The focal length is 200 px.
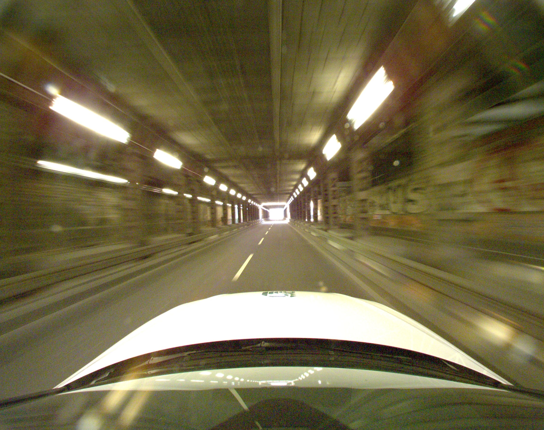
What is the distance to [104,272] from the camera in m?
5.11

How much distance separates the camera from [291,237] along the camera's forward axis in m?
14.0

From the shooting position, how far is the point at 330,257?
290 inches

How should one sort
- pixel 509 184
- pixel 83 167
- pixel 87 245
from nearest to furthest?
1. pixel 509 184
2. pixel 83 167
3. pixel 87 245

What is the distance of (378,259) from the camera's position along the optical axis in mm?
4570

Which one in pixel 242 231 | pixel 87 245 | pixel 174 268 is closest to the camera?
pixel 174 268

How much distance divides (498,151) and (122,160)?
14134 millimetres

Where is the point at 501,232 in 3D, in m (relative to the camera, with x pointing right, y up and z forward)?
(8.90, -0.71, 8.01)

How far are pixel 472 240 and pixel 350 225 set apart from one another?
13114 millimetres

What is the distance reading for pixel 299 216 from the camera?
2918 centimetres

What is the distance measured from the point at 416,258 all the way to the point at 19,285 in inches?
289

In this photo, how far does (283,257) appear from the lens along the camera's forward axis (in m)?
7.43

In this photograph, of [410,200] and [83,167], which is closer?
[83,167]

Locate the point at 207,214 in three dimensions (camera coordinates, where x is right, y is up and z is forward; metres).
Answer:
(-10.63, -0.06, 31.50)

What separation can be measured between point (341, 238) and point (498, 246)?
490cm

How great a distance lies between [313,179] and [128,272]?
12.2 metres

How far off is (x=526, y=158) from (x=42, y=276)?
1399cm

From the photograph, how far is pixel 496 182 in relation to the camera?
832cm

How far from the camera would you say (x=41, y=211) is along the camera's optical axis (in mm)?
9448

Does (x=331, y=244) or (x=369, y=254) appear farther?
(x=331, y=244)

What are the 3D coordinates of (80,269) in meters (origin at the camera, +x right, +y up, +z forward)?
(-4.35, -1.23, 4.53)

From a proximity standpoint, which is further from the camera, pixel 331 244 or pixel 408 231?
pixel 408 231

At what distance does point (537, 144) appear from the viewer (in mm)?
6909
